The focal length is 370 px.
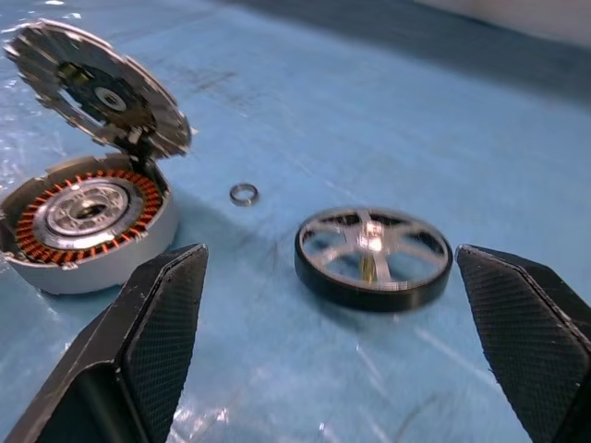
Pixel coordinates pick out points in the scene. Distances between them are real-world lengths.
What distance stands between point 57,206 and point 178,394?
17.9 cm

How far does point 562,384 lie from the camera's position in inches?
2.50

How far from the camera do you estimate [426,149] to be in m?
0.301

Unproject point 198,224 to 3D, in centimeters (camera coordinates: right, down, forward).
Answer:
(-6.1, 0.1, 24.2)

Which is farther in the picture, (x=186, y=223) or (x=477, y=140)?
(x=477, y=140)

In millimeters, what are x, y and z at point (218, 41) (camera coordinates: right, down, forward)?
(-92, -235, 464)

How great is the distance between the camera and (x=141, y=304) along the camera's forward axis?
69mm

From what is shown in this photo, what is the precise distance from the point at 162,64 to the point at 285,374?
378 mm

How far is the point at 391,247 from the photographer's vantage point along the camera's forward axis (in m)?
0.201

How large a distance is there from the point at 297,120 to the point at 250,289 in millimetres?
180

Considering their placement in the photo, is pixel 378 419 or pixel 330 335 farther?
pixel 330 335

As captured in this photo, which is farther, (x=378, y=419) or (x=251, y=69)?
(x=251, y=69)

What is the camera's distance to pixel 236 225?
24.1 cm

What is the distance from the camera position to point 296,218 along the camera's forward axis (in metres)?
0.246

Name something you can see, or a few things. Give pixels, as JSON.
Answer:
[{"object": "tiny metal ring", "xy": [244, 193]}]

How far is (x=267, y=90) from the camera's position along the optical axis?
365mm

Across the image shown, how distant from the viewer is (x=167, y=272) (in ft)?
0.257

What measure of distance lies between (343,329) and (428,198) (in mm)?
122
